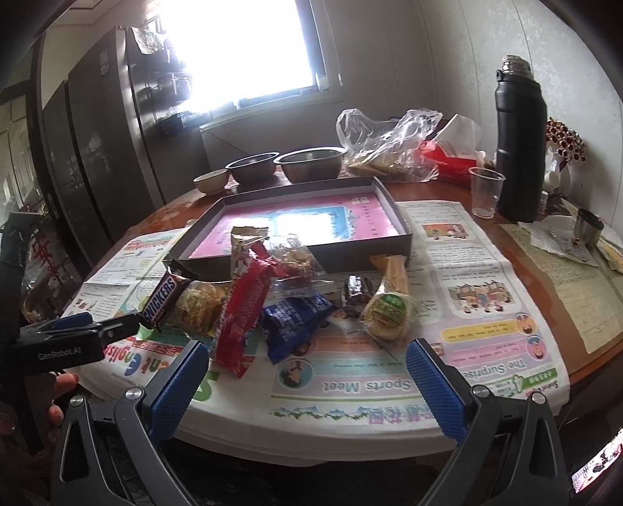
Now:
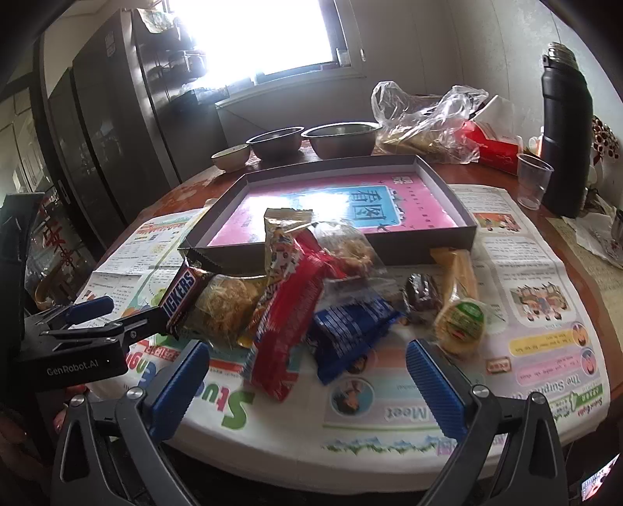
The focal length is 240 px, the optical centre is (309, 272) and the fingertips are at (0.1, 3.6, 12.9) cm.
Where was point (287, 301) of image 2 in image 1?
[240, 295]
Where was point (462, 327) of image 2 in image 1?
[387, 315]
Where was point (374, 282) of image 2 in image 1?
[316, 283]
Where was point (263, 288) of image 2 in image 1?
[228, 289]
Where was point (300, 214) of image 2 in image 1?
[259, 230]
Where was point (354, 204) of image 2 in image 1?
[313, 223]
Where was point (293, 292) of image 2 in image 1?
[245, 288]
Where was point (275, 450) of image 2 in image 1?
[233, 416]
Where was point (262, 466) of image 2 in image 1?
[223, 431]
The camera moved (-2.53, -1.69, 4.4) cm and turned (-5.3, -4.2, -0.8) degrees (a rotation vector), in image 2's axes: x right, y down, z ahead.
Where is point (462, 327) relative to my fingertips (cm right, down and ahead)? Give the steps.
In image 1: (387, 315)
Lens distortion: too large to triangulate
Depth by eye ≈ 12.4 cm
Right of the camera ≈ 9.6 cm
Down from the camera ≈ 3.4 cm
Offset = (right, down, depth) - fingertips = (9.6, 3.4, 12.4) - (0.1, 3.6, 12.9) = (9.5, -0.2, -0.5) cm
Between the fingers? no
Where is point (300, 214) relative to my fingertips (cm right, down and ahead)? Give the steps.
In image 1: (259, 230)
Lens distortion: too large to triangulate
Depth by eye ≈ 18.4 cm
Right of the camera = (x - centre x) × depth / focal length = (300 - 309) × 18.4 / 240 = -0.7 cm
Down from the camera = (y - centre y) × depth / focal length = (214 - 272) × 18.4 / 240 = -4.4 cm
Offset = (right, down, depth) - fingertips = (-0.7, -4.4, 18.4) - (0.1, 3.6, 12.9) = (-0.8, -8.0, 5.5) cm
Between the fingers? no
